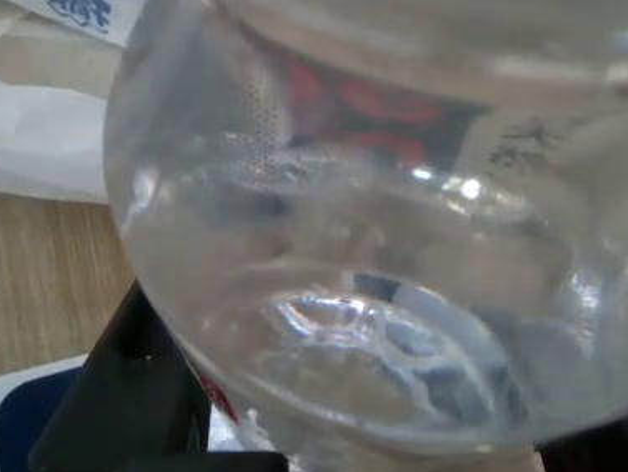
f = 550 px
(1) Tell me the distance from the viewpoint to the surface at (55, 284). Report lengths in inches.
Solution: 9.3
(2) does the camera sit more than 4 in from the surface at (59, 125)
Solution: Yep
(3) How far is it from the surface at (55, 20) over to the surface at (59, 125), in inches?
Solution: 5.8
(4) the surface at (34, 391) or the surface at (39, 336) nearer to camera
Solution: surface at (34, 391)
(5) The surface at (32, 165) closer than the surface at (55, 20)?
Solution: Yep
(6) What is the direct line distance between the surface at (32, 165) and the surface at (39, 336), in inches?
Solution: 3.2
